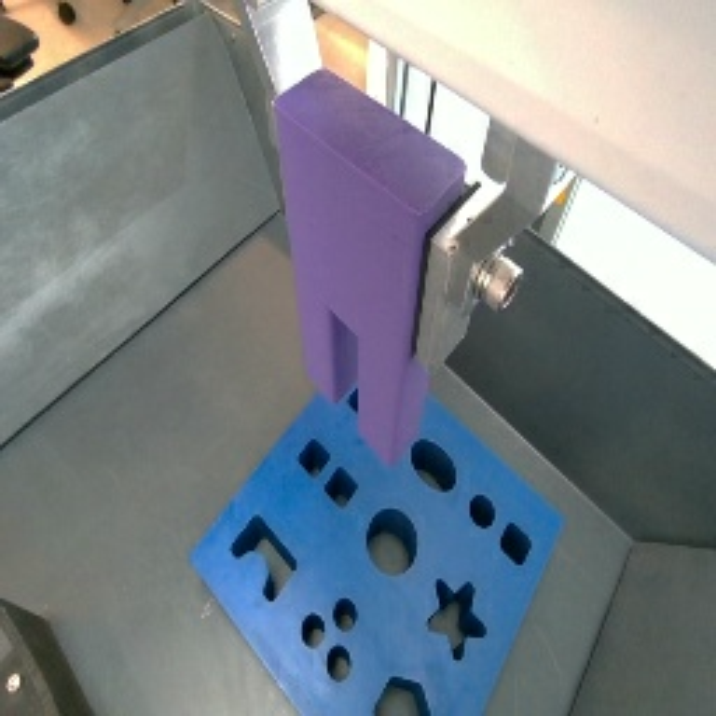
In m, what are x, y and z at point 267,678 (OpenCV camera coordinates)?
(-0.069, 0.202, 0.364)

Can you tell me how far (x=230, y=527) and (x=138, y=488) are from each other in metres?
0.127

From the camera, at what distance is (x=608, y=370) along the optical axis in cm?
38.4

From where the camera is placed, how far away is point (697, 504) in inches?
14.48

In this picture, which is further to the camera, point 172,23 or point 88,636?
point 172,23

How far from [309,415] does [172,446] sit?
6.03 inches

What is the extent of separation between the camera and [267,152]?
58.7 cm

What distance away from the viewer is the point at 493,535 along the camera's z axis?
0.370m

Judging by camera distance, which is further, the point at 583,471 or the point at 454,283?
the point at 583,471

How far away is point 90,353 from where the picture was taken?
1.582 ft

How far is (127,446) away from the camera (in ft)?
1.478

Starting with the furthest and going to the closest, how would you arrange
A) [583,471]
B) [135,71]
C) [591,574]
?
1. [135,71]
2. [583,471]
3. [591,574]

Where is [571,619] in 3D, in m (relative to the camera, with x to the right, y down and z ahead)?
(0.200, 0.177, 0.389)

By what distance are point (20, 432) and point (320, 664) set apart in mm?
366

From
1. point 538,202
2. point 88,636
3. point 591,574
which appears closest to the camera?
point 538,202

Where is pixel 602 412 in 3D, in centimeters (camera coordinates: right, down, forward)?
(23.3, 3.8, 40.0)

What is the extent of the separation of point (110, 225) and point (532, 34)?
20.80 inches

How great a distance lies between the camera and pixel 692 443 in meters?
0.355

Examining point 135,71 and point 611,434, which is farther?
point 135,71

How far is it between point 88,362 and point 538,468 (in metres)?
0.494

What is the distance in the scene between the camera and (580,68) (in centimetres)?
6.2

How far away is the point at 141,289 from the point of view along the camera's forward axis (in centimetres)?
51.0

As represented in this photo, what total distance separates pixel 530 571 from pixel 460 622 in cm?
6.8
